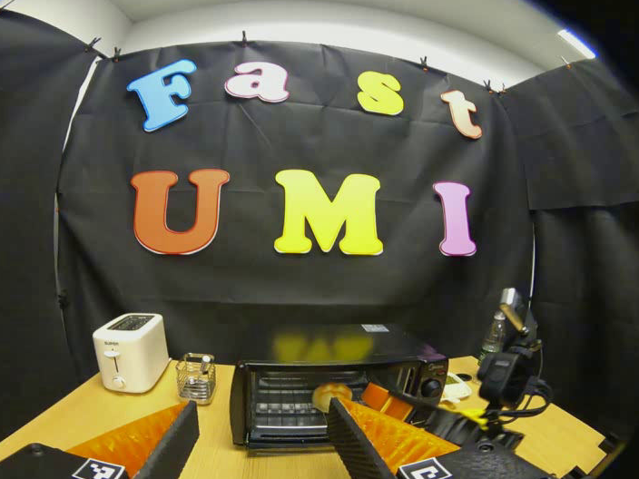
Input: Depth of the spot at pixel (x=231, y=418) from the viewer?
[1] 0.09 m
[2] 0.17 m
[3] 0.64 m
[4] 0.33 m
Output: 4
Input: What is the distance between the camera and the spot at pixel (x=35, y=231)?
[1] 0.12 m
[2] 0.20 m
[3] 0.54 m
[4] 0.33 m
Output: 3
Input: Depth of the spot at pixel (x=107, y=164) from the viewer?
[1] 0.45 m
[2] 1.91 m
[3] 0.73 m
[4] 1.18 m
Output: 3
